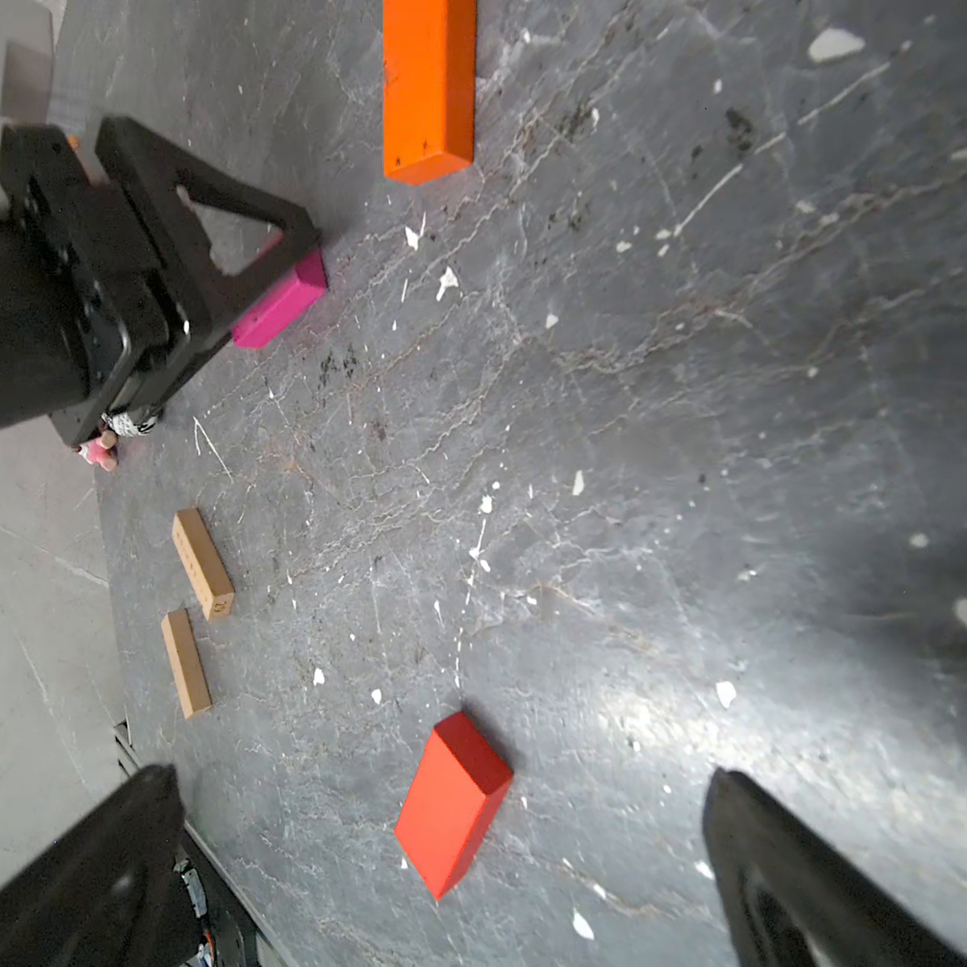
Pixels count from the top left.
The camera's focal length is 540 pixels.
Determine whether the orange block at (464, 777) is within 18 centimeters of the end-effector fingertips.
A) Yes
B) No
A)
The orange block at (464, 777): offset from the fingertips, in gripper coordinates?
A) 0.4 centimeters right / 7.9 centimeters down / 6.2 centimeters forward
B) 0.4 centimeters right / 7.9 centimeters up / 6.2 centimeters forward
A)
